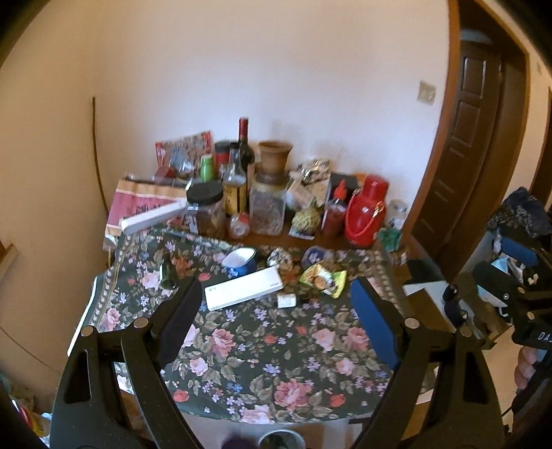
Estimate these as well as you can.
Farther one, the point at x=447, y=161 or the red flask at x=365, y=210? point at x=447, y=161
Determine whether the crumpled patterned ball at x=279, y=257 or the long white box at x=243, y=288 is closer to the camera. long white box
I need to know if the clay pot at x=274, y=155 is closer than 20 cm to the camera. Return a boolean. false
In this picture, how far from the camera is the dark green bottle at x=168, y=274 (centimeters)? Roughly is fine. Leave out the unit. 41
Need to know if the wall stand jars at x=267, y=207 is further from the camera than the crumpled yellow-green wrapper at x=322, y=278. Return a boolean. true
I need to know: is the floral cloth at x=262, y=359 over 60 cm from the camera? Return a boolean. false
